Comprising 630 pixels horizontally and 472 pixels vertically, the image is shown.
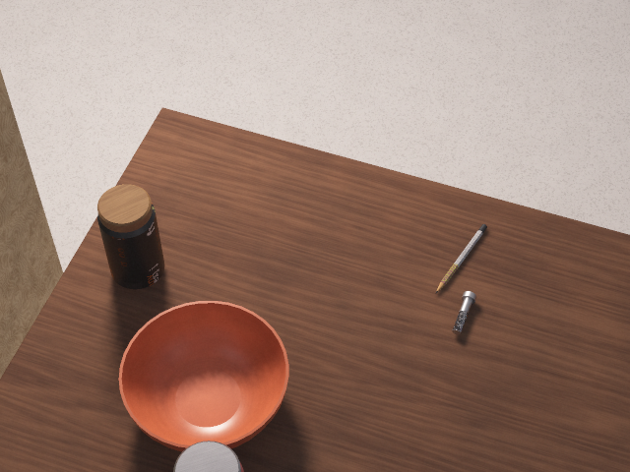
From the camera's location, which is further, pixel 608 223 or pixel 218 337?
pixel 608 223

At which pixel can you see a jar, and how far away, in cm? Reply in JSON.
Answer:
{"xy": [131, 236], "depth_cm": 121.1}

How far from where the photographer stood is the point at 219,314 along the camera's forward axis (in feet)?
4.02

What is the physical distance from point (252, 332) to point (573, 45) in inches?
58.61

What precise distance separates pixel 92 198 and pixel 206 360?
1.06m

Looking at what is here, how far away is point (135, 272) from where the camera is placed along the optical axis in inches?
49.71

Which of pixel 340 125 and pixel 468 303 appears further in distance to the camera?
pixel 340 125

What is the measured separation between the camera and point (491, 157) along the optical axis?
2.28 meters

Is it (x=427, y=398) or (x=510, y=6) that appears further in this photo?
(x=510, y=6)

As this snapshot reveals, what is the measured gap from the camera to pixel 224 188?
1383 mm

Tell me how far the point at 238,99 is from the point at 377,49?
0.33m

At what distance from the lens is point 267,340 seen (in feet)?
3.96

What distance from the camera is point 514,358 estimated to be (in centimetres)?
124.2

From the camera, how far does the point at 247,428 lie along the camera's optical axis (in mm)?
1176

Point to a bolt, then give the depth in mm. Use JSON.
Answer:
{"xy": [464, 311], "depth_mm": 1264}

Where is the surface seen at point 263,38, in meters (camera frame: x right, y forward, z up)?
(-0.112, 2.483, 0.427)

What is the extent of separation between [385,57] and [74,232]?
2.509 ft

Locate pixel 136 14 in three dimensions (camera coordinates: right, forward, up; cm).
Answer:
(-39.4, 252.9, 48.9)

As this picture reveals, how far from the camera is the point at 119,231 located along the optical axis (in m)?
1.21
